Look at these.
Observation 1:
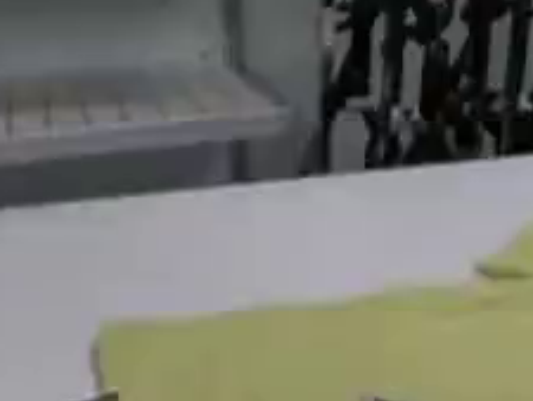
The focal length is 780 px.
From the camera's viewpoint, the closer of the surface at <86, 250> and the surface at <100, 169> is the surface at <86, 250>.
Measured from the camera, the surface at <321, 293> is 0.537 m away.
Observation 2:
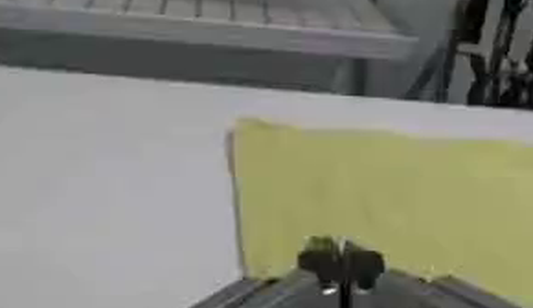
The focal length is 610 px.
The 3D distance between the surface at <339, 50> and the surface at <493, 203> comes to 0.611 m.
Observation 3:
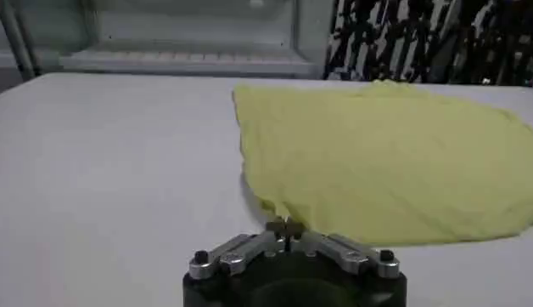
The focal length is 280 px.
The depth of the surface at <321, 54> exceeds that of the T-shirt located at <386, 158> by 0.672 m.
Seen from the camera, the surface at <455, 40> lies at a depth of 1.345 m.
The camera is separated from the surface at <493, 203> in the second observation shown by 0.392 m.
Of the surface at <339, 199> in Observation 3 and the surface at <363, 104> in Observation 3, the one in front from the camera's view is the surface at <339, 199> in Observation 3.
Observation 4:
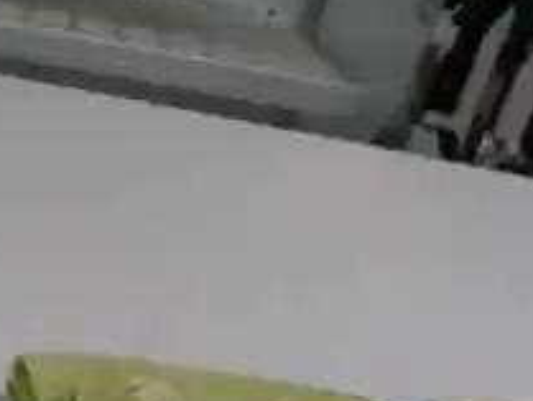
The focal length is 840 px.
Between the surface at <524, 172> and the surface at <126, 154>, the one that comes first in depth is the surface at <126, 154>.
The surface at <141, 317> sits 0.318 m from the camera.
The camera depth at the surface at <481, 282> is 0.447 m.
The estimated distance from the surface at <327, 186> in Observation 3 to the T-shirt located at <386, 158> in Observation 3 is 0.109 m.
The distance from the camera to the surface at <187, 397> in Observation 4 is 0.265 m.
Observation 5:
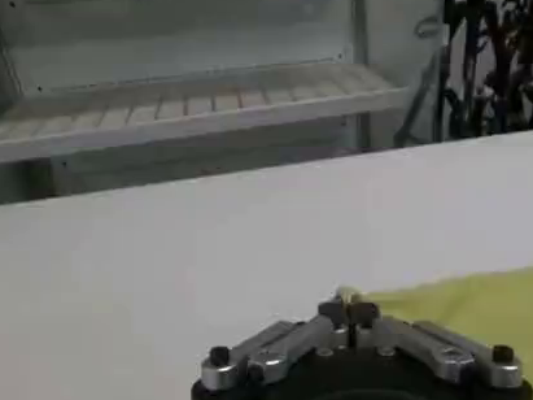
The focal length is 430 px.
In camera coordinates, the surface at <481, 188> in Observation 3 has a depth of 0.307 m.
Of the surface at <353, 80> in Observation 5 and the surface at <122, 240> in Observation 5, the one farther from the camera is the surface at <353, 80> in Observation 5.
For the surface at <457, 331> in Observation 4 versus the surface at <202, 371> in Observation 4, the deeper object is the surface at <457, 331> in Observation 4.
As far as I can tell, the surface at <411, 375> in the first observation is 0.442 m from the camera.
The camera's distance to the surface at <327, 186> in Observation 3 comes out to 0.294 m.
